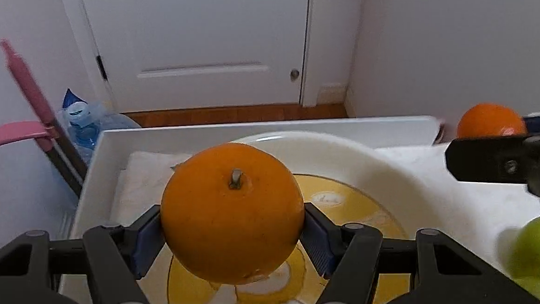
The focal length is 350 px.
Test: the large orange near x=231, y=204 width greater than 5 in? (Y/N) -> N
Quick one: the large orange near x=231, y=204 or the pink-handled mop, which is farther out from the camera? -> The pink-handled mop
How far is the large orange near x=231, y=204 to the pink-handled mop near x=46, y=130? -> 13.6 in
